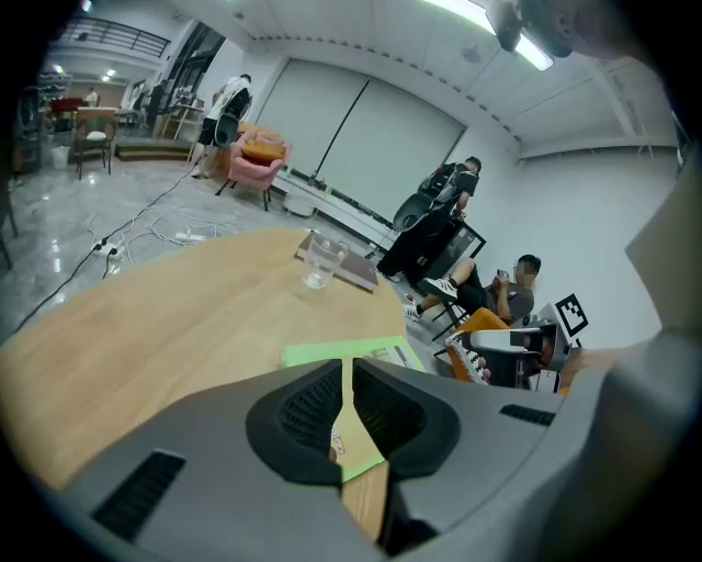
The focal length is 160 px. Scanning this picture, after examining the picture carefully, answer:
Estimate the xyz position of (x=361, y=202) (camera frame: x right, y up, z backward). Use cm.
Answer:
(21.4, 133.2, -282.8)

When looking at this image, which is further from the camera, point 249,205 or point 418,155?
point 418,155

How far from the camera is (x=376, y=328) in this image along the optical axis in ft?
1.16

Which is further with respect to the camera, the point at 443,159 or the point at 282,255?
the point at 443,159

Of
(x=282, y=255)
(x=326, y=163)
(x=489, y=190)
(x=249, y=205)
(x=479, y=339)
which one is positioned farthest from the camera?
(x=326, y=163)

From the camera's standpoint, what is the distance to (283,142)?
1.88 metres

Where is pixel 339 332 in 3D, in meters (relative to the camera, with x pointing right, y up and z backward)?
(-0.018, -0.102, -0.296)

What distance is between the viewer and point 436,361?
1140mm

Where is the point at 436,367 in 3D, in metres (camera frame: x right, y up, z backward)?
(0.656, -0.688, -1.086)

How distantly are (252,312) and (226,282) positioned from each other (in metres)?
0.08

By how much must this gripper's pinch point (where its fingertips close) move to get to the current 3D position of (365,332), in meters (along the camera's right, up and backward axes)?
(0.025, -0.060, -0.219)

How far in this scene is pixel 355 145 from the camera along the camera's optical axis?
2.43 meters

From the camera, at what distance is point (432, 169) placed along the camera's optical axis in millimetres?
2362

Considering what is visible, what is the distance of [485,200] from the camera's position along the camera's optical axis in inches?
81.79

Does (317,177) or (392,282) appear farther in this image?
(317,177)

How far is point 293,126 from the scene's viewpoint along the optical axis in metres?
2.40

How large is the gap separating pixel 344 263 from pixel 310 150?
3.18 meters

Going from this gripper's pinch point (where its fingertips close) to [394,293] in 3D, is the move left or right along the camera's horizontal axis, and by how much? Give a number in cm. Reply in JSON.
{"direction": "right", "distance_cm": 14.4}

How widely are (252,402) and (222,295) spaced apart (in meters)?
0.23

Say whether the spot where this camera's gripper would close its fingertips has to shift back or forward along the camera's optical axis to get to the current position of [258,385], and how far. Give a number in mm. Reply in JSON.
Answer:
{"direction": "back", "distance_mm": 47}

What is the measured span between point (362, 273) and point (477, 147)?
322.1cm

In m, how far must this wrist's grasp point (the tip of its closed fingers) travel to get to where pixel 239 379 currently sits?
0.15

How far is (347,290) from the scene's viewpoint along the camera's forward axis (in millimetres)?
421

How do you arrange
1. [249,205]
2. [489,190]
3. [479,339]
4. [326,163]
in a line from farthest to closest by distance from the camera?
[326,163] > [489,190] > [249,205] > [479,339]

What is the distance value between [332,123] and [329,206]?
5.139ft

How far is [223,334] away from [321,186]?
2.77 meters

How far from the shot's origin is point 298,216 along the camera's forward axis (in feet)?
7.34
